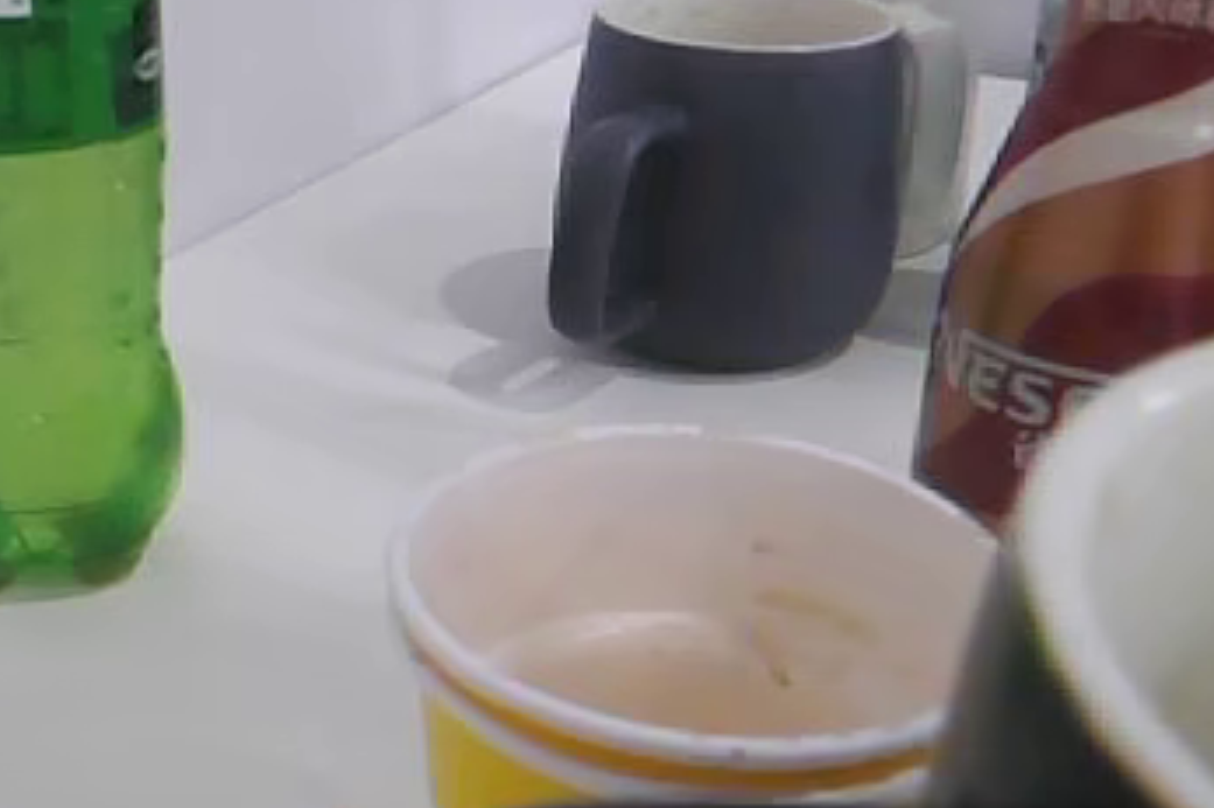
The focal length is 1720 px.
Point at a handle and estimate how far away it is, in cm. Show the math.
Location: (589, 306)
Opposite edges: (590, 340), (629, 112)
Apparent span = √((629 − 590)² + (340 − 112)²) = 231 px
True span ≈ 5.5 cm
Distance = focal length × true span ÷ apparent span = 1720 × 5.5 ÷ 231 = 41.0 cm
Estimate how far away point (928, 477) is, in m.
0.308
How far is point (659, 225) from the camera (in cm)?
43.3
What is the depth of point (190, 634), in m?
0.334
